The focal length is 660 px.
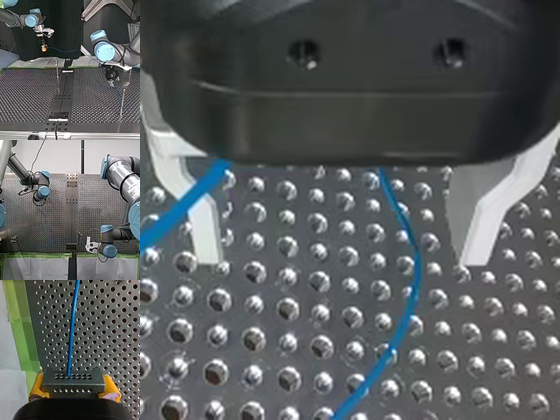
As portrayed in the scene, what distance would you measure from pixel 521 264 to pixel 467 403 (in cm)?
8.2

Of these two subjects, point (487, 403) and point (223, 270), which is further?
point (487, 403)

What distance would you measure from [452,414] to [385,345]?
3.8 centimetres

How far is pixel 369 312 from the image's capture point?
0.28 meters

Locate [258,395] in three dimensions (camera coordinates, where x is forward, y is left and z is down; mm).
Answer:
(240, 33, 68)

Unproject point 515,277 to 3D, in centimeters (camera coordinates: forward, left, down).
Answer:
(32.4, -7.8, 3.2)

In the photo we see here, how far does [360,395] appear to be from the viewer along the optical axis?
25.8 centimetres

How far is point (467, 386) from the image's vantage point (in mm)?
282

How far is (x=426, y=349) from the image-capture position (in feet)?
0.92

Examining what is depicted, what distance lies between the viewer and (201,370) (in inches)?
9.26

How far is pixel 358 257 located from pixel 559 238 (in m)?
0.12

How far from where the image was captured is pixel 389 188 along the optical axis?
0.32 metres

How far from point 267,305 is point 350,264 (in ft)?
0.15

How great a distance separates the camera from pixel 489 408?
0.923 feet

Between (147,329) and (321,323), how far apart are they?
7.0cm

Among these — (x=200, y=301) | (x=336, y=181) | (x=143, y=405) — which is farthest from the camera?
(x=336, y=181)

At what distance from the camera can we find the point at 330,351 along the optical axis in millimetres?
262

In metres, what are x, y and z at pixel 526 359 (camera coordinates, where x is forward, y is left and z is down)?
(0.302, -0.078, 0.067)

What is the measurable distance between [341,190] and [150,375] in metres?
0.12

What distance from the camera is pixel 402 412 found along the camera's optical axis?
0.26 metres

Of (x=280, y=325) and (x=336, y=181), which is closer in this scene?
(x=280, y=325)

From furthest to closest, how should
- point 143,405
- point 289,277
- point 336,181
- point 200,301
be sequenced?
point 336,181 > point 289,277 > point 200,301 > point 143,405

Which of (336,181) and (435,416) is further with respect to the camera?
(336,181)
